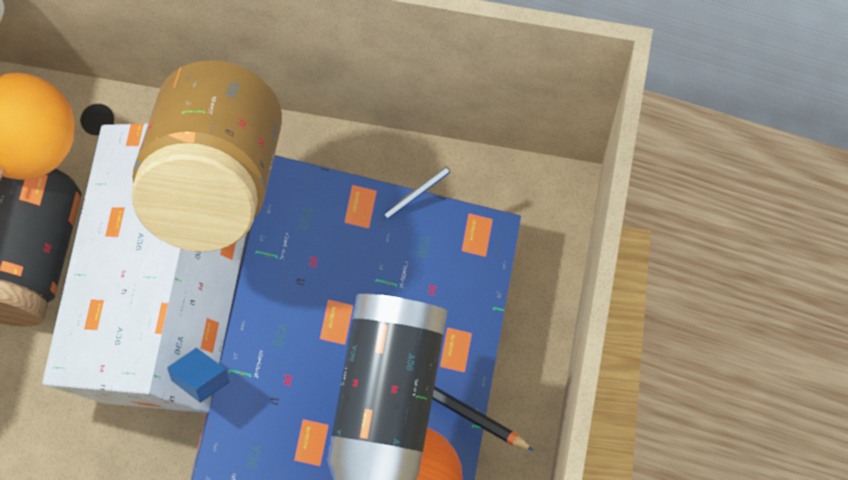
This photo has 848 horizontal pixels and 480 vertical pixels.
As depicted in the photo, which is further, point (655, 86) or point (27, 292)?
point (655, 86)

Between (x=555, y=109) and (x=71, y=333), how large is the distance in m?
0.363

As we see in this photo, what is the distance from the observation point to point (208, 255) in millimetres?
1146

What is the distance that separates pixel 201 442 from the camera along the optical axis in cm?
114.7

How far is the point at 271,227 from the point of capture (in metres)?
1.181

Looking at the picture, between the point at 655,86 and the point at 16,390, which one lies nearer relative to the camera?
the point at 16,390

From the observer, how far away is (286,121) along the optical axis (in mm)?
1299

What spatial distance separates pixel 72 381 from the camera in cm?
114.2

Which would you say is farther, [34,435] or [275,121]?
[34,435]

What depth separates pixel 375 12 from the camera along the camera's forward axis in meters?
1.112

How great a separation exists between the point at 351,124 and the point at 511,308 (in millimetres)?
185

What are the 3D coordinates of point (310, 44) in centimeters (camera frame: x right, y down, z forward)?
(-7.7, -13.2, 117.8)

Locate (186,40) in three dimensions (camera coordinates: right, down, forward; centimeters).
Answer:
(-16.5, -13.9, 121.1)

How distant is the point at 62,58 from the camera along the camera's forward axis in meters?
1.286

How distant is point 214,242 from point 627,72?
285mm

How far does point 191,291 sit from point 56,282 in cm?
13.6

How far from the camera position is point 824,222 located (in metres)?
1.278

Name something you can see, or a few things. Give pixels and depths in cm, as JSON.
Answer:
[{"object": "box", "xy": [134, 295], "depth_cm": 113.4}, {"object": "coin", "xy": [96, 118], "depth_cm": 129.8}]
